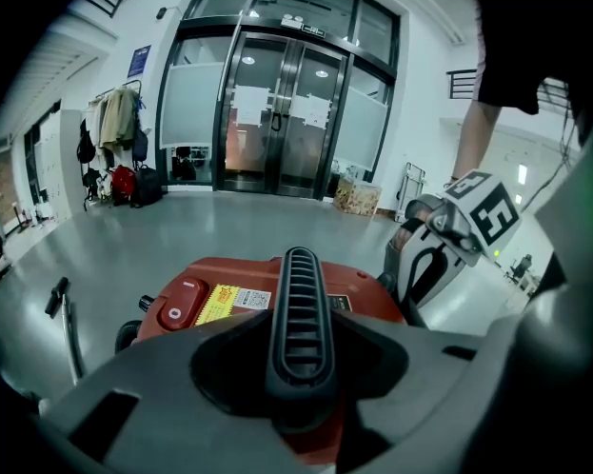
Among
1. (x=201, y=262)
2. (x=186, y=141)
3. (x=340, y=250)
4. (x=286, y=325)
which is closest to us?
(x=286, y=325)

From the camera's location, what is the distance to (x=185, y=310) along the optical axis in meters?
0.103

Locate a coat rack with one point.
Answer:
(114, 127)

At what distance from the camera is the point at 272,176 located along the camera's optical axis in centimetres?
209.7

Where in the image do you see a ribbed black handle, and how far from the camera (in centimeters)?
[297,307], 8.1 centimeters

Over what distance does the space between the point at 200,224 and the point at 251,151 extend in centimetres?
136.3

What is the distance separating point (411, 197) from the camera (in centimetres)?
222.5

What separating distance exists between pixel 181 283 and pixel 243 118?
230.0cm

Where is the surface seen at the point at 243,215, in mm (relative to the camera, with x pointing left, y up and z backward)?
(532, 215, -1376)

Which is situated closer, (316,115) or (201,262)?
(201,262)

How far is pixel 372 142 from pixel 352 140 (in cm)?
41.4

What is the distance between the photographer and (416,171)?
1.991m

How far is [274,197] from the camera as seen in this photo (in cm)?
211.2

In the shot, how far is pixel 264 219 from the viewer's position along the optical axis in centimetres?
138.5

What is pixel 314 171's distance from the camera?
7.150ft

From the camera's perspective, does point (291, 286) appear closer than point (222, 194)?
Yes

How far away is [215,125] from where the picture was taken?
1.484 meters

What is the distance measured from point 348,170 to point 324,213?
108.6cm

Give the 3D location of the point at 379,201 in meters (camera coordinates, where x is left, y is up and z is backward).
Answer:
(-1.471, 0.639, -2.306)
